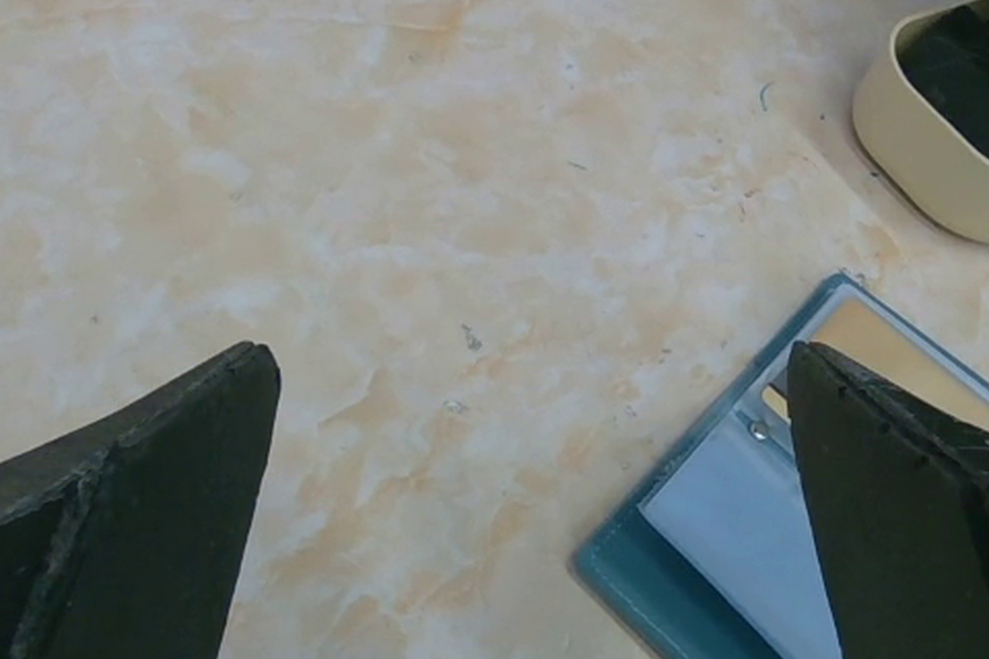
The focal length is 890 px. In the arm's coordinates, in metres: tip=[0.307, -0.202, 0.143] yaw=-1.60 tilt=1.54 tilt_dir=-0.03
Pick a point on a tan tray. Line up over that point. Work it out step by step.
Tan tray: pixel (971, 194)
Going straight down, the gripper lands at: (458, 603)
Gap right in the image ≈ 0.190 m
Gap up in the image ≈ 0.156 m
Image right, in the arm's axes = (cos(yaw), sin(yaw)) = (cos(-1.60), sin(-1.60)) = (-0.029, -1.000)
Image up, in the arm's axes = (-sin(yaw), cos(yaw)) = (1.000, -0.029)
Move = gap right · image right + gap up · image up = 0.190 · (-0.029, -1.000) + 0.156 · (1.000, -0.029) = (0.150, -0.195) m
Target = tip + move = (0.307, -0.202) + (0.150, -0.195) = (0.457, -0.397) m
Distance to move = √(0.150² + (-0.195)²) = 0.246 m
Already lined up (within 0.02 m)? 0.246 ≥ 0.02, so no
